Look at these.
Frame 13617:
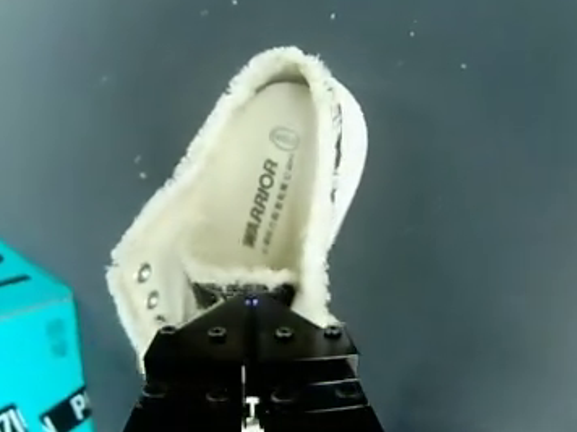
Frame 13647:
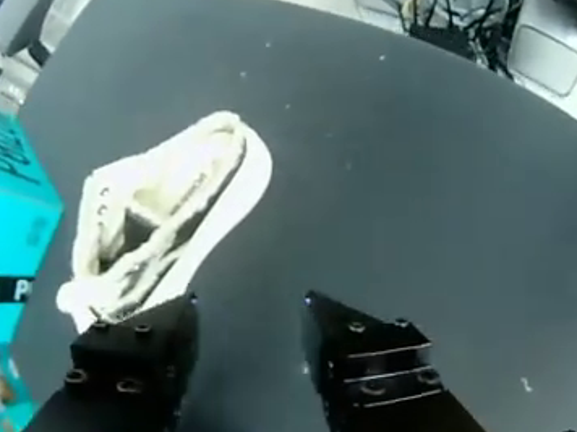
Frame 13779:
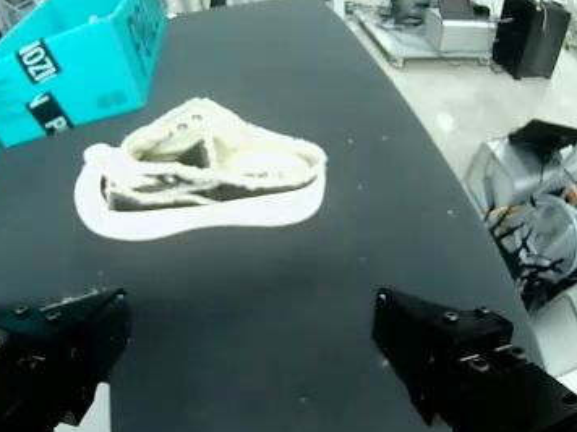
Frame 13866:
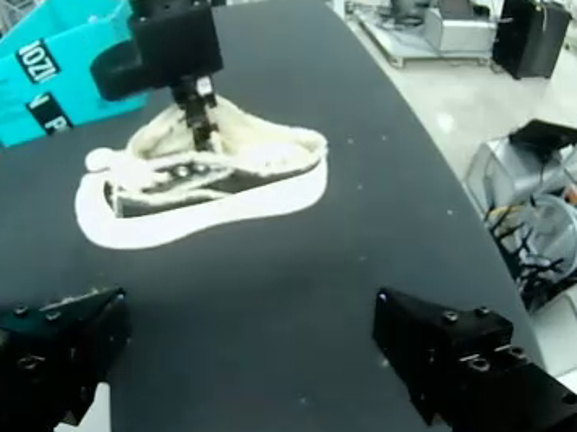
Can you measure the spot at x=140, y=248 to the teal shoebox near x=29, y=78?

32.0cm

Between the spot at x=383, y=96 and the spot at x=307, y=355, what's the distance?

36.0cm

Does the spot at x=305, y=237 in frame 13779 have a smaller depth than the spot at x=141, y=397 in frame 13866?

no

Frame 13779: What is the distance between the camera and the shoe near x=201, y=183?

27.3cm

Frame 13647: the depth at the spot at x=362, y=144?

27.6cm

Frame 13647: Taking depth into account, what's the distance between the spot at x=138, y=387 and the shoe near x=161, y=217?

18.2cm

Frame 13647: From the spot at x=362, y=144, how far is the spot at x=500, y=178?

11.8cm

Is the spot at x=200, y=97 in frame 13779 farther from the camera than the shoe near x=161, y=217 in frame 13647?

yes

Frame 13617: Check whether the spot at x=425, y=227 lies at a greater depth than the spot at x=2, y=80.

no

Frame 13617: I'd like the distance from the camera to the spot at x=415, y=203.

18.8cm

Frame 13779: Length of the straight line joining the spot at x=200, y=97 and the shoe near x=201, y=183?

25.6cm

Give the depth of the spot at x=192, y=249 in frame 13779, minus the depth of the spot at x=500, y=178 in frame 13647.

9.5cm

